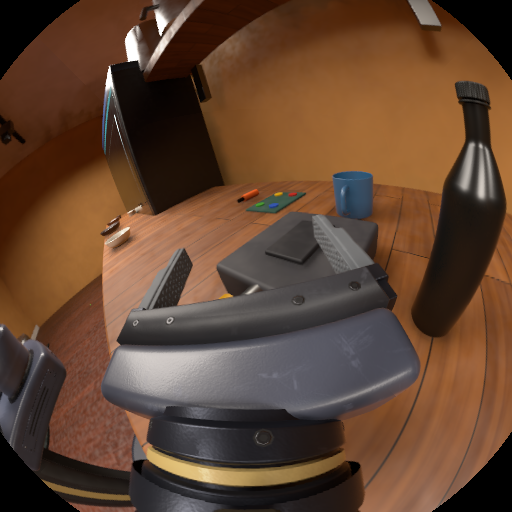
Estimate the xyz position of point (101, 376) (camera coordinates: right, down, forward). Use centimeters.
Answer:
(-142.7, 111.3, 104.5)

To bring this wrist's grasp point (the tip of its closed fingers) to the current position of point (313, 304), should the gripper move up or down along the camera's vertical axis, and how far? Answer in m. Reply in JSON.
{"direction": "down", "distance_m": 0.028}

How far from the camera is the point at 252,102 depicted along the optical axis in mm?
893

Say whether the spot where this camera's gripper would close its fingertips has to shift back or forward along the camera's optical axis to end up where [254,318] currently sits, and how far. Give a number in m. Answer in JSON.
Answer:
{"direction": "back", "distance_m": 0.096}

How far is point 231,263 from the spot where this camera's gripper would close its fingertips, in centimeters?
10.8

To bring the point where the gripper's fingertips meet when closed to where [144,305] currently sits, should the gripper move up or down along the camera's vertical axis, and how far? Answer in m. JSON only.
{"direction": "down", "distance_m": 0.043}

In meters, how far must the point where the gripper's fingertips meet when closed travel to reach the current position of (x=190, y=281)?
0.233

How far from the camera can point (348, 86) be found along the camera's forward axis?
52.2cm

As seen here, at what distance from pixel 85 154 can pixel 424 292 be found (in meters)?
4.671

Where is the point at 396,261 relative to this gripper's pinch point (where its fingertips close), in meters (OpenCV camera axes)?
(0.232, 0.021, 0.086)

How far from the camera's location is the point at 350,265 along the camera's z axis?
8.6cm

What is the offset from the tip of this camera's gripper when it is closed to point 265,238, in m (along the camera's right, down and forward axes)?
(0.021, -0.016, 0.138)

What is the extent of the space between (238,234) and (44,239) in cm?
446.3

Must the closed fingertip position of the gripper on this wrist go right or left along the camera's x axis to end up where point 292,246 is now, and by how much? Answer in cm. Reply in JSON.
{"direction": "right", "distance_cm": 5.4}

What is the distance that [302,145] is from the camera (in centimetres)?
89.0

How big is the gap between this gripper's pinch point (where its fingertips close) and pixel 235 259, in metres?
0.111

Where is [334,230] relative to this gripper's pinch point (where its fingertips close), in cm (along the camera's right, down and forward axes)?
(5.8, -0.5, -4.0)

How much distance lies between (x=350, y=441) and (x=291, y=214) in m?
0.353

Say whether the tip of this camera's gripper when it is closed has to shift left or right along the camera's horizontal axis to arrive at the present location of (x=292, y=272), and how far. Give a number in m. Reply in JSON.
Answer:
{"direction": "right", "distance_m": 0.048}

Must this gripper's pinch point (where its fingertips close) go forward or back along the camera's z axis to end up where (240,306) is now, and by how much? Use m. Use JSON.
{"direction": "back", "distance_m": 0.090}
